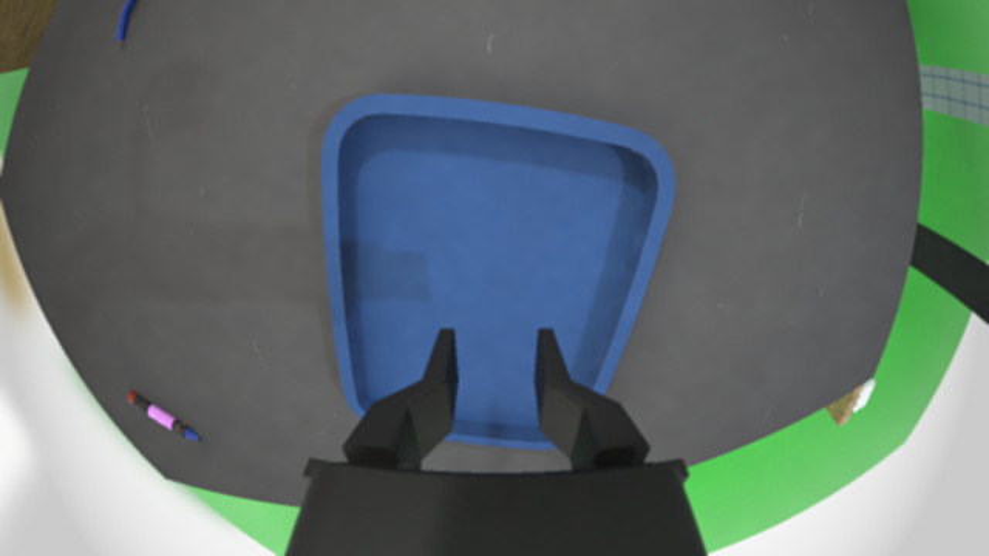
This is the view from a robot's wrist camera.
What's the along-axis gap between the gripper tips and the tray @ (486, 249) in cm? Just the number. 5
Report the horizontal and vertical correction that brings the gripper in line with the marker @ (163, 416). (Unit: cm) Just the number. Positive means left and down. (35, 16)
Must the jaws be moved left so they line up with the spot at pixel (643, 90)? Nope.
